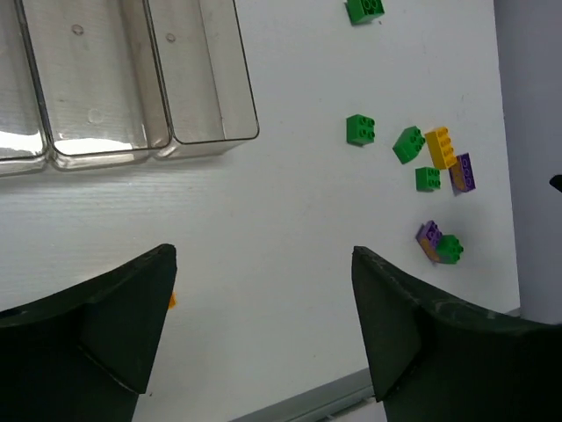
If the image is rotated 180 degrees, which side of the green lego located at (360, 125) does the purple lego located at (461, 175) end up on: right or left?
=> left
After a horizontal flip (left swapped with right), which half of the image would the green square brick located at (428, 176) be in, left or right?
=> left
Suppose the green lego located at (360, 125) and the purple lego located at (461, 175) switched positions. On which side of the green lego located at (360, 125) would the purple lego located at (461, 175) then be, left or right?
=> left
